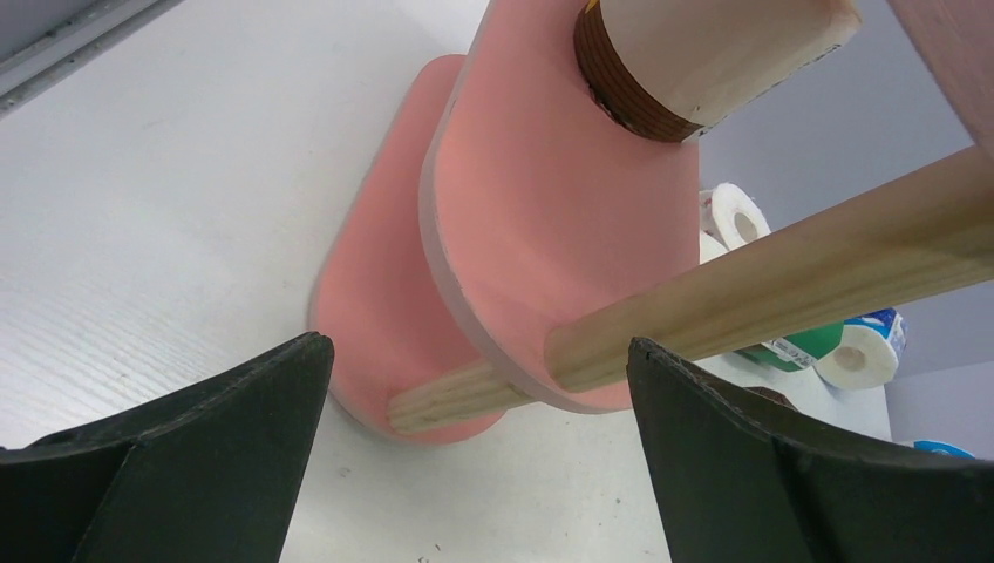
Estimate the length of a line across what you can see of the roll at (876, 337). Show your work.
Physical size ~ 13.6 cm
Opposite edges: (842, 387), (896, 311)
Apparent size = sqrt((896 - 842)**2 + (387 - 311)**2) = 93 px
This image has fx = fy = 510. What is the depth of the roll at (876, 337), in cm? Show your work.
Distance = focal length * physical size / apparent size = 510 * 13.6 / 93 = 74.6 cm
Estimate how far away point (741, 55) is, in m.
0.26
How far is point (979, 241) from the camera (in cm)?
10.7
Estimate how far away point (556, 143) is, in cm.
27.3
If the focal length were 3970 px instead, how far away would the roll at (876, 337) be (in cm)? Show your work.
Distance = focal length * physical size / apparent size = 3970 * 13.6 / 93 = 580.6 cm
